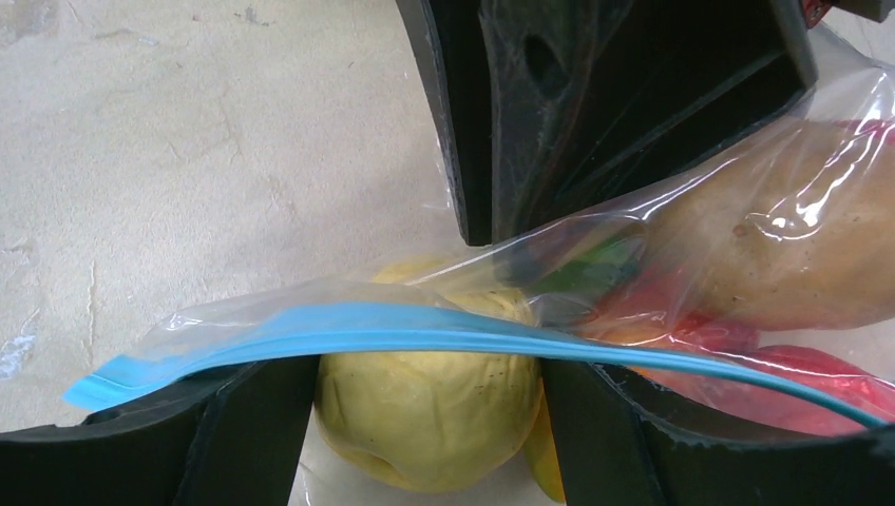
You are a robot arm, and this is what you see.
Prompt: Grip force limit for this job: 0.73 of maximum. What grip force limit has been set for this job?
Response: 0.73 of maximum

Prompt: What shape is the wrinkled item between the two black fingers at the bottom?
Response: Roughly round

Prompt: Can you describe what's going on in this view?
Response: A gripper with black fingers is reaching around a wrinkled yellow item in a clear plastic bag with a blue zip strip. Other items in or behind the plastic are brown, red and green, and a larger black tool-like part hangs down from the top. Everything rests on a pale, scuffed surface.

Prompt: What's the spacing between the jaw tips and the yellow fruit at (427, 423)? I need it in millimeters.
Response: 34mm.

